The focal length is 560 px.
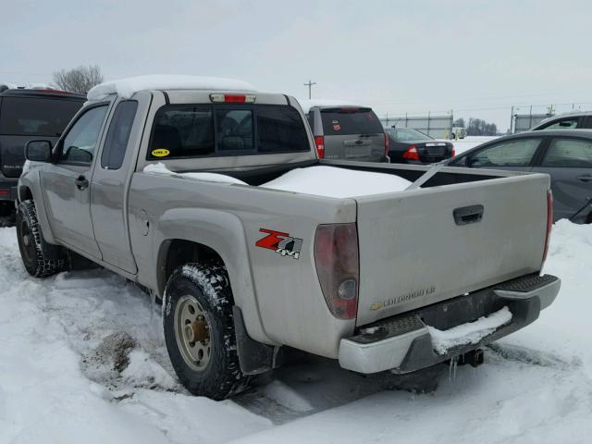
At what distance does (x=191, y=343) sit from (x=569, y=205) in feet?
17.0

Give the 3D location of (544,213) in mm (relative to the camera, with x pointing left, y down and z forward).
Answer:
(-1521, -54, 3449)

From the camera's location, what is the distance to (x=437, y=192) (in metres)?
2.82

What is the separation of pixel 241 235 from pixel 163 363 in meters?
1.50

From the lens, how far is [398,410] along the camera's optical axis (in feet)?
10.3

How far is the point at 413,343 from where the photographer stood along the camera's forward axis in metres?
2.65

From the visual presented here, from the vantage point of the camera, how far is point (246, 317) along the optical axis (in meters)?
2.96

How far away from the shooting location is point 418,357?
2.69 m

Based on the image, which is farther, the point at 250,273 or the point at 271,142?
the point at 271,142

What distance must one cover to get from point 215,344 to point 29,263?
3751 millimetres

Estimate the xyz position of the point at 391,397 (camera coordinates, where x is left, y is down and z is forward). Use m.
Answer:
(-0.56, 1.03, 3.32)

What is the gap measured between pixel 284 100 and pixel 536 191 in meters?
2.35

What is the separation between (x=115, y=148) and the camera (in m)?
4.29

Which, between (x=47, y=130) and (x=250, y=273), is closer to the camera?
(x=250, y=273)

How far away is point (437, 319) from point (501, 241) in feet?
2.10

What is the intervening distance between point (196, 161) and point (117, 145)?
2.03 ft

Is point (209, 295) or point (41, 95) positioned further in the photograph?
point (41, 95)

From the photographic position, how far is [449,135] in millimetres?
39844

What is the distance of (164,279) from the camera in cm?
376

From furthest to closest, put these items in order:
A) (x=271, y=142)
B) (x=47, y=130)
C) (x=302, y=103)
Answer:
(x=302, y=103)
(x=47, y=130)
(x=271, y=142)

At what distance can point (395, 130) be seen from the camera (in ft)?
48.6

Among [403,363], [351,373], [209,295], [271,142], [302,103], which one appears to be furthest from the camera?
[302,103]

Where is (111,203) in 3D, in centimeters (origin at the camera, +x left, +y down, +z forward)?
(137, -13, 418)
